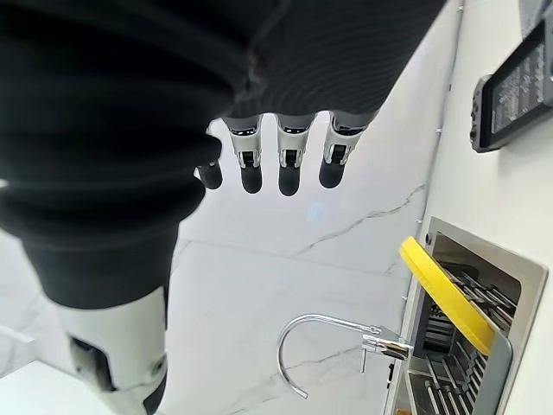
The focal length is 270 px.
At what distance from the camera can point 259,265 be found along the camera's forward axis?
833 millimetres

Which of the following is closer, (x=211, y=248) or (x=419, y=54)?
(x=419, y=54)

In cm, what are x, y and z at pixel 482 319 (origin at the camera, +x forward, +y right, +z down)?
(29.3, 23.7, 10.4)

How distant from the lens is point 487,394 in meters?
0.25

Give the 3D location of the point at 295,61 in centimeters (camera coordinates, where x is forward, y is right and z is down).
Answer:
(6.8, 0.8, -4.0)

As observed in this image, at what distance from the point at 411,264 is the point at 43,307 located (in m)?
1.41

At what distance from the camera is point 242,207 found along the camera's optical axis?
0.82 meters

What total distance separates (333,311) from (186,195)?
0.79 m

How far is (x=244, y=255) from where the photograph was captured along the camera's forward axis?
33.29 inches

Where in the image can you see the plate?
[444,297]

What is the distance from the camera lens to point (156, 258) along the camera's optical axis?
2.56 inches

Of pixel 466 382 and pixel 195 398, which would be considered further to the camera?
pixel 195 398

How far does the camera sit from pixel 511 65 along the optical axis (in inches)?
9.09

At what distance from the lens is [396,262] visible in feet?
2.28

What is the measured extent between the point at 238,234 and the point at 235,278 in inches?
5.77

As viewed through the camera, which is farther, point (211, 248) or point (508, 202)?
point (211, 248)

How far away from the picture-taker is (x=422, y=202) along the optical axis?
0.65 meters
